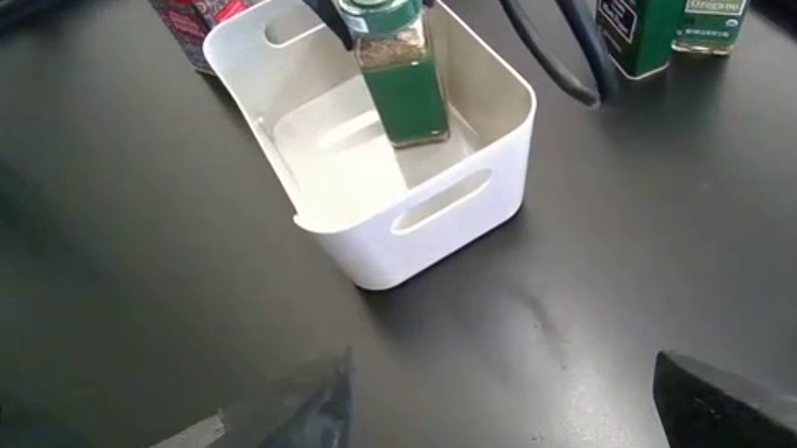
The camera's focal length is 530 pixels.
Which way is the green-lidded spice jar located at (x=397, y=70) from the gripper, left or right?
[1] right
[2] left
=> [2] left
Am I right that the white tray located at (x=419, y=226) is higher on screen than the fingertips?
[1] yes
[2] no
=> [1] yes
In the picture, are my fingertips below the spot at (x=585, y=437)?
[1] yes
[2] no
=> [2] no
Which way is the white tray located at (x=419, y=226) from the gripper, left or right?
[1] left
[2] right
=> [1] left
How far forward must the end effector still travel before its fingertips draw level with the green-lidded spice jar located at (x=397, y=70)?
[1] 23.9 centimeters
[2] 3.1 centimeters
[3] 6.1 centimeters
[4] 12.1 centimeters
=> [1] 23.9 centimeters
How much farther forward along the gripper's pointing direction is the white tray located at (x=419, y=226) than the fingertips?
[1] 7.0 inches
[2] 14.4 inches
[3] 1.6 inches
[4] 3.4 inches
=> [1] 7.0 inches
